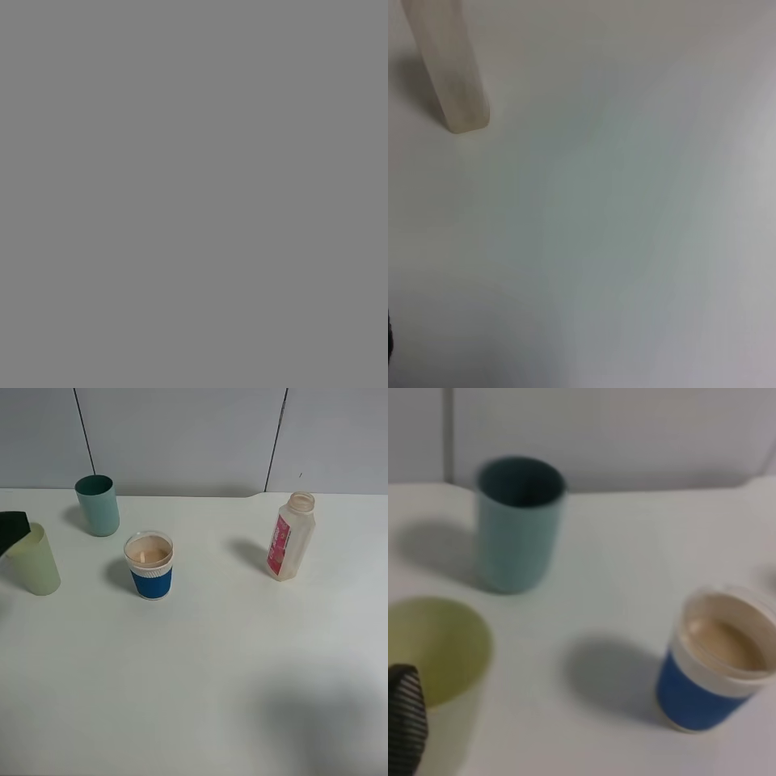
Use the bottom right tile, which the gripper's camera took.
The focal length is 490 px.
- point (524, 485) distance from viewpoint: 47 cm
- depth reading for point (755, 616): 37 cm
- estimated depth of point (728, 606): 38 cm
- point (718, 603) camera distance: 38 cm
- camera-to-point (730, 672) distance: 33 cm
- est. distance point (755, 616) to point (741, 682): 6 cm
